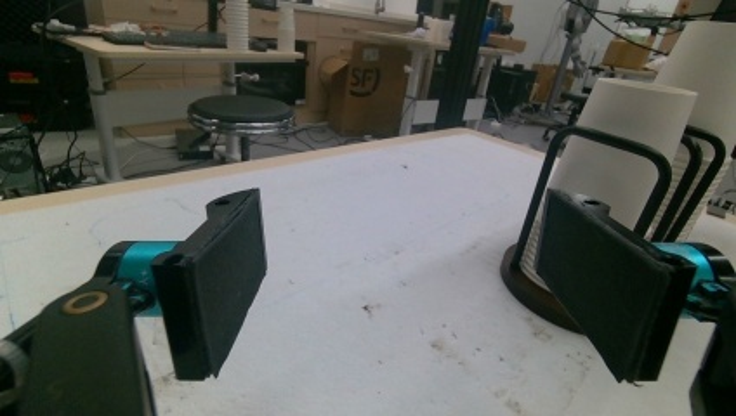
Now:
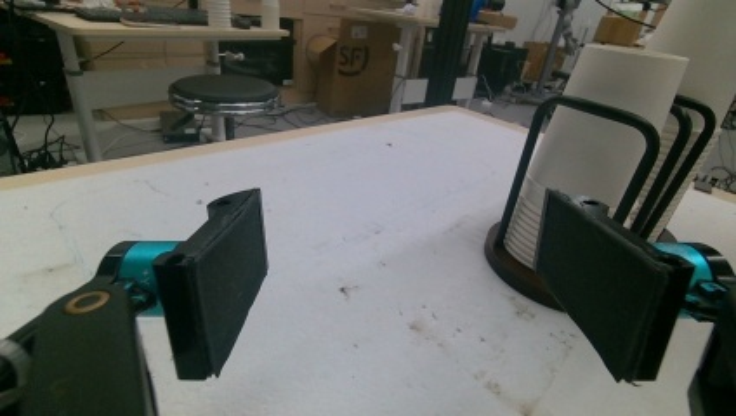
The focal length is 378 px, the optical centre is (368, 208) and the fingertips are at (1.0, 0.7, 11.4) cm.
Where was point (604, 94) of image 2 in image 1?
[616, 125]
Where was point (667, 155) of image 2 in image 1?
[679, 182]
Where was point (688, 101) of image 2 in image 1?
[698, 132]
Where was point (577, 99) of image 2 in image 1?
[590, 130]
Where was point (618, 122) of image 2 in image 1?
[629, 152]
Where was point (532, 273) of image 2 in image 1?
[548, 295]
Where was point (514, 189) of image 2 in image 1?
[530, 214]
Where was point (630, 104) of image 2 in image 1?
[642, 136]
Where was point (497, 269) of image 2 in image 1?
[513, 290]
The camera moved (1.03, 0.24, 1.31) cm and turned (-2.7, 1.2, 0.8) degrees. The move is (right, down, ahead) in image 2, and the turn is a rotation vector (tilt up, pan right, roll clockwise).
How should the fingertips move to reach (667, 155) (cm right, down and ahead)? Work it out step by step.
Same point in image 1: (679, 182)
Lens distortion: small
Without the rotation = (679, 182) rotated by (2.7, -1.2, -0.8) degrees = (667, 160)
Parallax in y = 160 − 155 = 5 px, too small to triangulate
Depth by eye ≈ 24.7 cm
Right of the camera ≈ 19.8 cm
Down from the camera ≈ -3.5 cm
From the fingertips = (right, down, depth) − fingertips = (19.8, -3.5, 24.7) − (1.0, 0.7, 11.4) = (18.8, -4.2, 13.3) cm
Between the fingers? no
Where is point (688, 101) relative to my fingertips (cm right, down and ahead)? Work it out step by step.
Same point in image 1: (698, 132)
Lens distortion: small
Without the rotation = (698, 132) rotated by (2.7, -1.2, -0.8) degrees = (687, 110)
Parallax in y = 110 − 101 = 9 px, too small to triangulate
Depth by eye ≈ 25.2 cm
Right of the camera ≈ 21.6 cm
Down from the camera ≈ -7.2 cm
From the fingertips = (right, down, depth) − fingertips = (21.6, -7.2, 25.2) − (1.0, 0.7, 11.4) = (20.6, -7.9, 13.8) cm
Between the fingers? no
